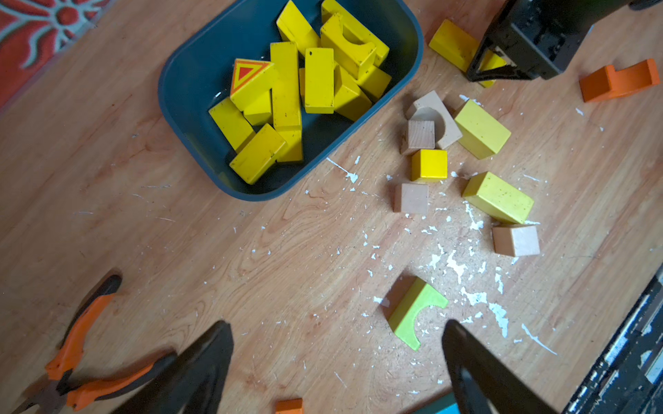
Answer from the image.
Are your fingers closer to the blue bin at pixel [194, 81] or the yellow cube at pixel [429, 160]? Answer in a sentence.
=> When the blue bin and the yellow cube at pixel [429, 160] are compared by distance to the fingertips, the closer is the yellow cube.
gap between jaw tips and the yellow block at pixel [489, 193]? Answer in a sentence.
=> Measured from the fingertips, the yellow block at pixel [489, 193] is 23.5 cm away.
By how much, and which way, is the red-edged triangle at pixel [247, 68] off to the side of the gripper? Answer in a sentence.
=> The sideways correction needed to align the end effector with the red-edged triangle at pixel [247, 68] is 8.5 cm left.
If the hand keeps moving straight where it points, how far until the fingertips are level with the red-edged triangle at pixel [247, 68]? Answer in a sentence.
=> Looking down the gripper's axis, the fingertips are behind the red-edged triangle at pixel [247, 68] by 19.5 cm.
How far is the red-edged triangle at pixel [247, 68] from the tool's pointing line, up or down, in the wrist camera image? Answer in a sentence.
=> The up/down move of the end effector in its own frame that lines it up with the red-edged triangle at pixel [247, 68] is 9.4 cm up.
